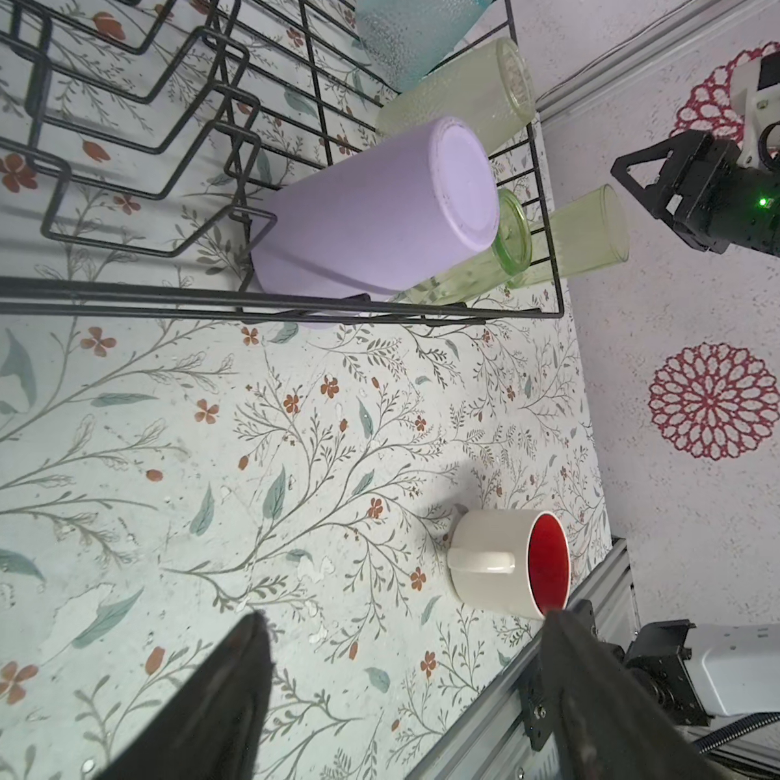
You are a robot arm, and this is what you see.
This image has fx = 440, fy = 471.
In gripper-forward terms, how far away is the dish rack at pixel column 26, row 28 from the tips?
about 21.0 cm
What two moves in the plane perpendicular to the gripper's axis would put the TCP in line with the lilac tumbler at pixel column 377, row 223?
1.4 cm to the left, 5.9 cm up
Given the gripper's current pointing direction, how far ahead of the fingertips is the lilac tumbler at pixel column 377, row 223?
about 16.1 cm
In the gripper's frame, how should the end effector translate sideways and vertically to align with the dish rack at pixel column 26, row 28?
18.8 cm to the left, 14.0 cm up
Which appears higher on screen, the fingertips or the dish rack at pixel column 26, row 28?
the dish rack at pixel column 26, row 28
